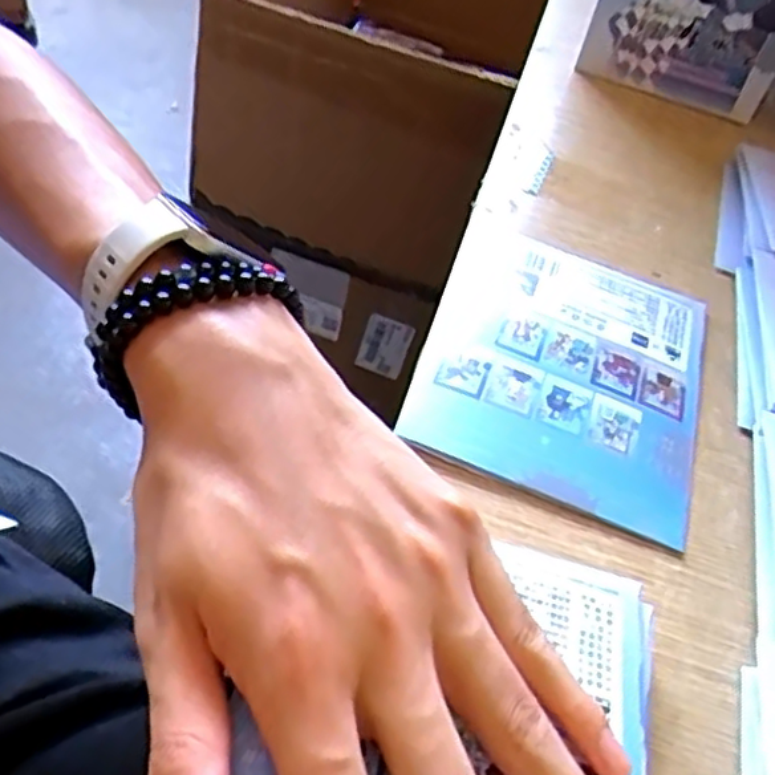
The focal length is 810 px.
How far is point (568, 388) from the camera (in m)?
0.323
